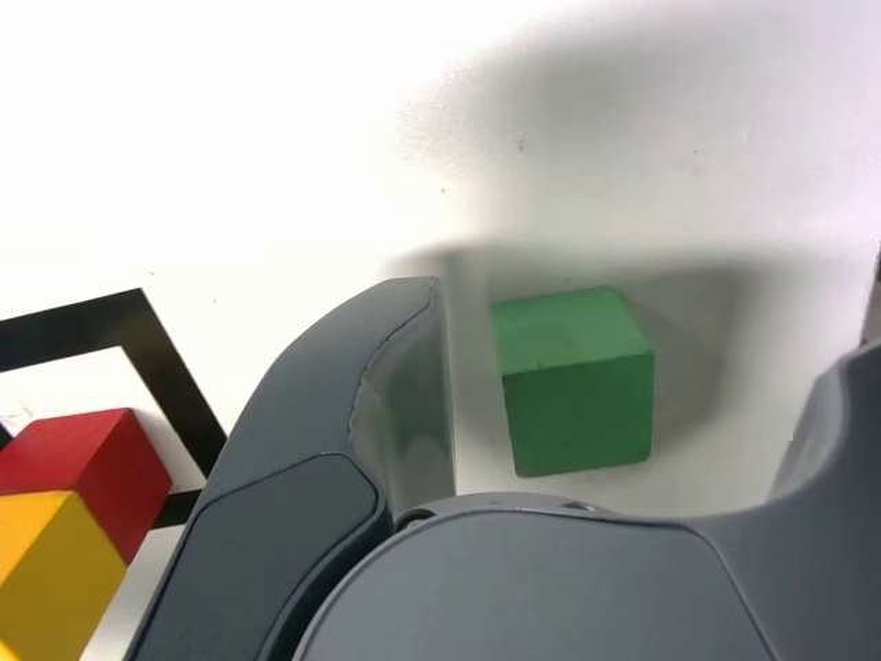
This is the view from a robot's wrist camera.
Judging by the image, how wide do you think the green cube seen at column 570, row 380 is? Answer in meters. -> 0.040
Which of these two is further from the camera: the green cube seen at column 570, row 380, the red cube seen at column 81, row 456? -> red cube
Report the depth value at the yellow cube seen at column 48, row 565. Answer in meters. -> 0.152
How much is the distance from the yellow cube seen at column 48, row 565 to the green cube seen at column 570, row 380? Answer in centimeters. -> 15.6
